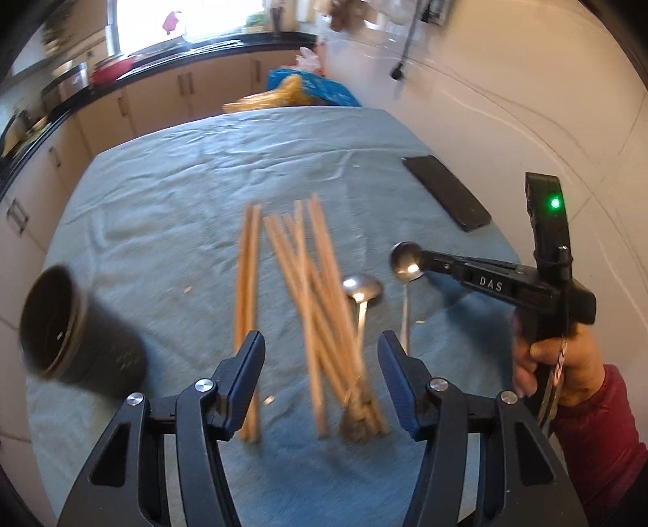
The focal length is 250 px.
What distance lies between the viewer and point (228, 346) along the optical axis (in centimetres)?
19.1

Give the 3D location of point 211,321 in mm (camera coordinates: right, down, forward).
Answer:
(-97, 44, 201)

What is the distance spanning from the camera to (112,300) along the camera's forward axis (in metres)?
0.192

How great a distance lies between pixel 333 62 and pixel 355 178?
0.974m

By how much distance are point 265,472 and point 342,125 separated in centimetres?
52.9

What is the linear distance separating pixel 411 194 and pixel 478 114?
29.0 cm

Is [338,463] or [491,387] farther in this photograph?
[491,387]

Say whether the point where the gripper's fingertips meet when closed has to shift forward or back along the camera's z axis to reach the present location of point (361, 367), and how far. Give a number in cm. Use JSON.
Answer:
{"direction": "forward", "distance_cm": 5.9}

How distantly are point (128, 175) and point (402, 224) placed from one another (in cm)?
43.7

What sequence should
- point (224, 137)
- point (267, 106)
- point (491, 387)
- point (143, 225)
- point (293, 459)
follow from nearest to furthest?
point (293, 459)
point (491, 387)
point (143, 225)
point (224, 137)
point (267, 106)

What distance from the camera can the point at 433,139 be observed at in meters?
0.512

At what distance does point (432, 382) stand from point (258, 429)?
0.478ft

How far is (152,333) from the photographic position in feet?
0.606

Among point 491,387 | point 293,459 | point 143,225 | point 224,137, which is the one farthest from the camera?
point 224,137

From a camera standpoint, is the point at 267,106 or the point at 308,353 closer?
the point at 308,353

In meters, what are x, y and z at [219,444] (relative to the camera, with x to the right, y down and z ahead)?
(-0.079, 0.133, 0.145)

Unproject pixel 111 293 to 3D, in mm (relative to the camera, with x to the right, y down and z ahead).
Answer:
(-227, 24, 196)

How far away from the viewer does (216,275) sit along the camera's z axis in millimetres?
226

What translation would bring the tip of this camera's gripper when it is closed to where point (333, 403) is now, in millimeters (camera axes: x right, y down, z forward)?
(10, 68, 44)

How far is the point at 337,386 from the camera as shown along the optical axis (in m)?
0.179

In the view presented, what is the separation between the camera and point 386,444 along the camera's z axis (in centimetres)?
15.8

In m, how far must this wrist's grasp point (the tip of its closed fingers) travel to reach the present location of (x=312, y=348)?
0.069

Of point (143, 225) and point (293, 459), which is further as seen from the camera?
point (143, 225)

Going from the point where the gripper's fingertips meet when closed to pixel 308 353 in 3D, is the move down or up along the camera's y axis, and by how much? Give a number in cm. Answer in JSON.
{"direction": "down", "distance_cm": 3.1}

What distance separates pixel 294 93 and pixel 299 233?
2.344 ft

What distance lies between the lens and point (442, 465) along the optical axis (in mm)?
41

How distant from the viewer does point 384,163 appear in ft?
1.184
